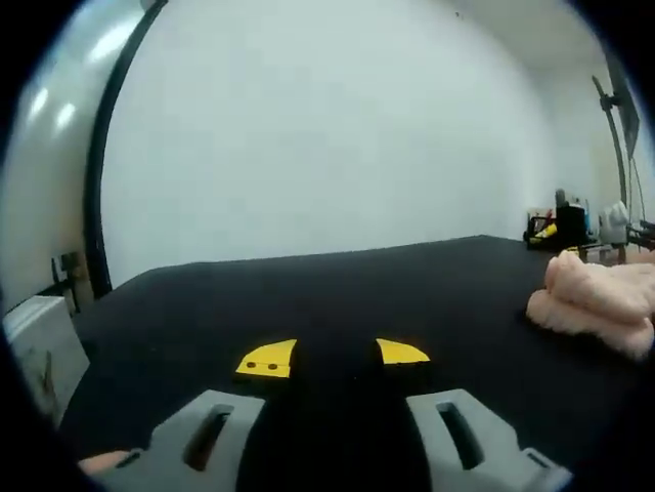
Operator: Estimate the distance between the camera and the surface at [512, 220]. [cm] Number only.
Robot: 82.7
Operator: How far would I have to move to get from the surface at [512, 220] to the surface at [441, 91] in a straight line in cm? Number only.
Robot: 72.5
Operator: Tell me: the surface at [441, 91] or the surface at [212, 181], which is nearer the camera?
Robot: surface at [212, 181]
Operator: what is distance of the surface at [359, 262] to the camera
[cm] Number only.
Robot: 42.5
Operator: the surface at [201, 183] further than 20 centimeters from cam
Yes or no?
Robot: Yes.
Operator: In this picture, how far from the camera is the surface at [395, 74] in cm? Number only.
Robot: 53.0
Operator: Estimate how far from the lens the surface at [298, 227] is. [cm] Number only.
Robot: 53.7
